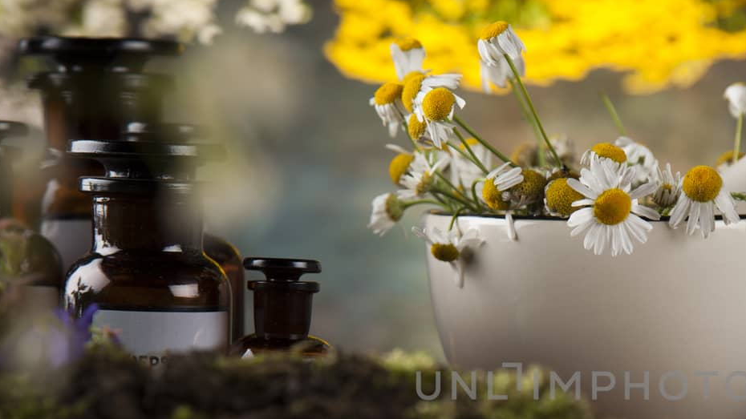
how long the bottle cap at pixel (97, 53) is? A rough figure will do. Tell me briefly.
Probably 0.05 meters.
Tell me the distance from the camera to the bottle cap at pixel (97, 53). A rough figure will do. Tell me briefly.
Close to 0.63 meters.
